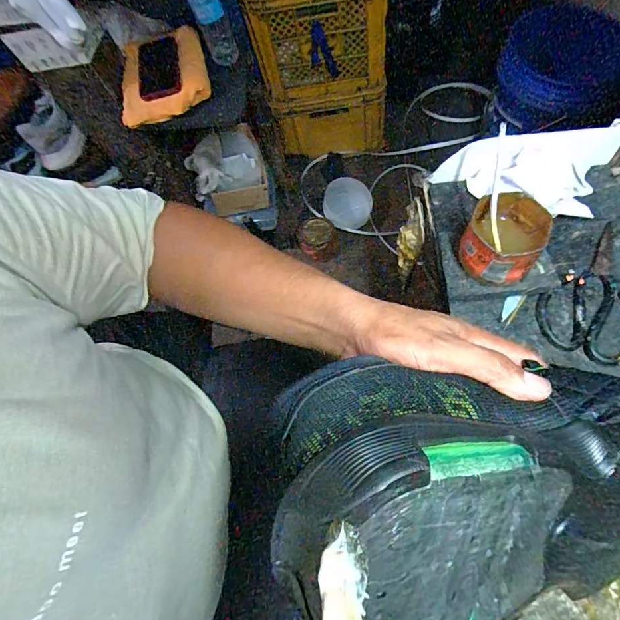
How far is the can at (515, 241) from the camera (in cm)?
43.9
